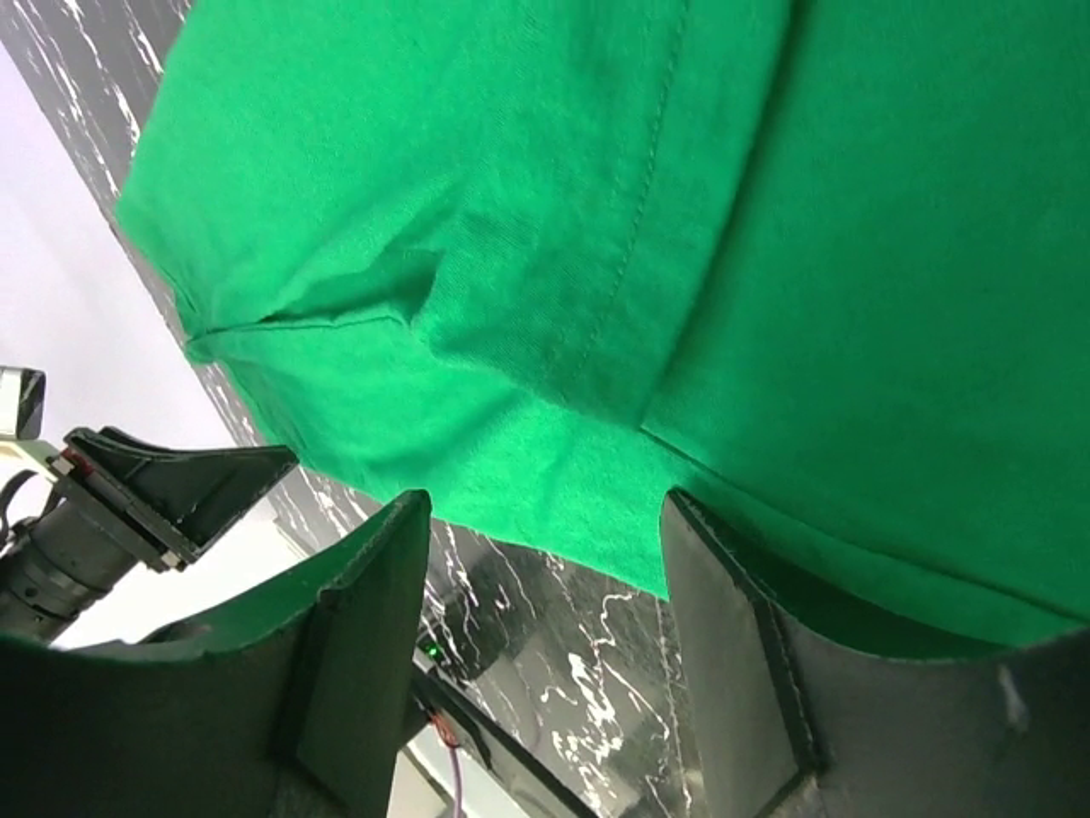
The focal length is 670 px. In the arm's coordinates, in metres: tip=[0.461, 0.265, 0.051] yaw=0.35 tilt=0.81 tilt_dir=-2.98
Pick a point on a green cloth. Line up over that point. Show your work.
Green cloth: pixel (542, 264)
Going straight down, the gripper lands at: (612, 451)
Offset right in the picture: about -0.017 m
Offset up in the picture: about 0.047 m
Picture right, in the arm's axes = (cos(yaw), sin(yaw)) = (cos(0.35), sin(0.35)) = (0.939, 0.343)
Picture up, in the arm's axes = (-sin(yaw), cos(yaw)) = (-0.343, 0.939)
Move = offset right * picture right + offset up * picture up = -0.017 * (0.939, 0.343) + 0.047 * (-0.343, 0.939) = (-0.032, 0.038) m
New position = tip + move = (0.461, 0.265) + (-0.032, 0.038) = (0.429, 0.303) m
Distance to move = sqrt((-0.032)^2 + 0.038^2) = 0.050 m
Lined up to begin with (within 0.02 m)? 0.050 >= 0.02, so no
